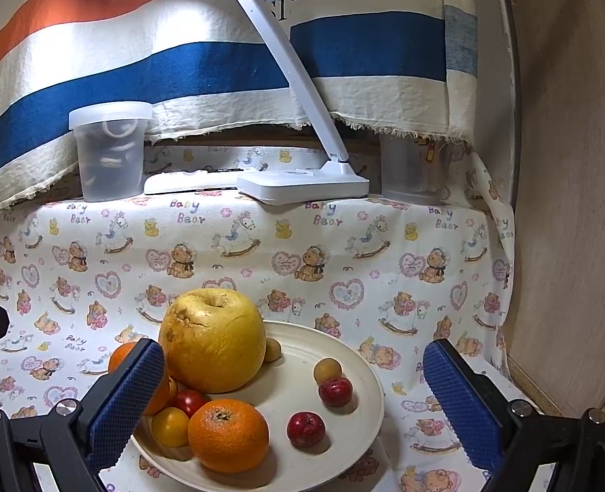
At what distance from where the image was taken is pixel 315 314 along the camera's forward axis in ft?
1.054

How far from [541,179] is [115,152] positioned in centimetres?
45.6

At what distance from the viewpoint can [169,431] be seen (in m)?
0.160

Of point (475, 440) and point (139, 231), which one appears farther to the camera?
point (139, 231)

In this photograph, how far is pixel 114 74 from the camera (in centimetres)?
30.6

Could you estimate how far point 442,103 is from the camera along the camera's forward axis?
0.772 ft

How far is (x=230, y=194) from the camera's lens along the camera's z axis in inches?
12.67

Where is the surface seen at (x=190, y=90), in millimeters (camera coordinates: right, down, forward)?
(-123, -174, 299)

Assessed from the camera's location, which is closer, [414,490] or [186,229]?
[414,490]

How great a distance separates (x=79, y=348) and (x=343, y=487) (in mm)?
288

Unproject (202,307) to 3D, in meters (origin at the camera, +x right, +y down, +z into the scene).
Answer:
(-0.073, 0.045, 0.218)

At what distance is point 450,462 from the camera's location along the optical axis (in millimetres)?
170

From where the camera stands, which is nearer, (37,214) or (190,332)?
(190,332)

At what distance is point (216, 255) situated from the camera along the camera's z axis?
29.9cm

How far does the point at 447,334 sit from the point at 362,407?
15.0cm

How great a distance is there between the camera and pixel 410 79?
23.3 cm

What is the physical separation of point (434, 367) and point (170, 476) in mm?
146

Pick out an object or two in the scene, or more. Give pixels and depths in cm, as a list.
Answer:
- round cream plate [361,436]: 18.0 cm
- large wrinkled yellow apple [214,345]: 20.2 cm
- orange mandarin [227,434]: 14.8 cm
